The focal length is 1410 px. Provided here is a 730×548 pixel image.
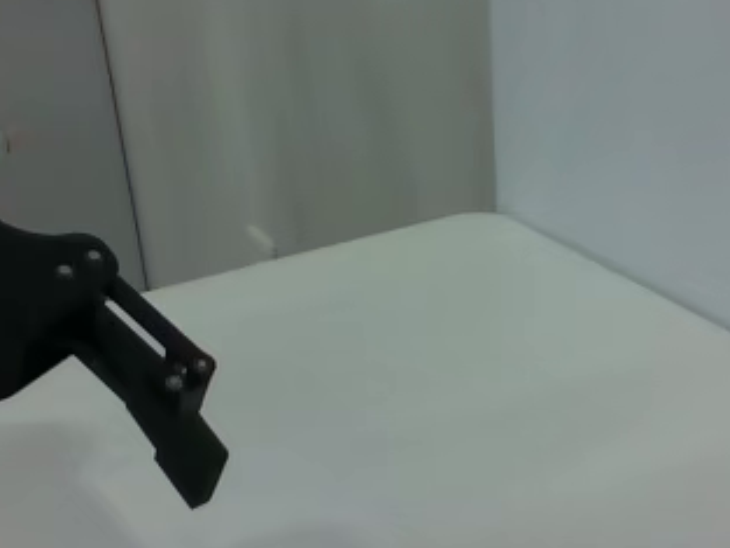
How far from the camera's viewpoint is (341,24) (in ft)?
4.55

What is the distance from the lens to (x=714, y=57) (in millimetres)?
654

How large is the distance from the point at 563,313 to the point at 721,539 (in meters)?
0.21

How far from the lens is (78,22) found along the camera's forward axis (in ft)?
6.60

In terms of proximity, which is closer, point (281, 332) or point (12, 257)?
point (12, 257)

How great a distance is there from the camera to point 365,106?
54.52 inches

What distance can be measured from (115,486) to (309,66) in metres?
0.94

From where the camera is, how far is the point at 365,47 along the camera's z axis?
1.35 metres

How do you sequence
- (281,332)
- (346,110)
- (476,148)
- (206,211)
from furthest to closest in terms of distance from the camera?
(206,211)
(346,110)
(476,148)
(281,332)

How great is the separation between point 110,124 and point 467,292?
4.634ft

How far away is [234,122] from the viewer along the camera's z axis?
5.577 feet

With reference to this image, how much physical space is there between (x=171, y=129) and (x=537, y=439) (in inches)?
53.84

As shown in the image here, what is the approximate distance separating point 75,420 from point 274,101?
38.06 inches

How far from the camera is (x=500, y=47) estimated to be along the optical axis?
2.680 ft

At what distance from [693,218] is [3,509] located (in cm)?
35.2

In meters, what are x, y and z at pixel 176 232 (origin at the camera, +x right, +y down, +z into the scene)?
(-0.267, -0.059, 1.992)

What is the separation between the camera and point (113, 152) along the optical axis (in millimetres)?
2091

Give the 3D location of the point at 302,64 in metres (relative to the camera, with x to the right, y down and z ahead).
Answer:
(-0.066, -0.221, 1.492)

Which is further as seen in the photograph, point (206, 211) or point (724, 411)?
point (206, 211)

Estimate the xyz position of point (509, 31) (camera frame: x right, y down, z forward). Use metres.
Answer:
(0.082, -0.138, 0.804)

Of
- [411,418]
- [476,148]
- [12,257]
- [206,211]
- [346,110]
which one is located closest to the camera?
[12,257]

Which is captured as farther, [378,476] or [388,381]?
[388,381]

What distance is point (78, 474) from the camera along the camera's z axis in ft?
1.98
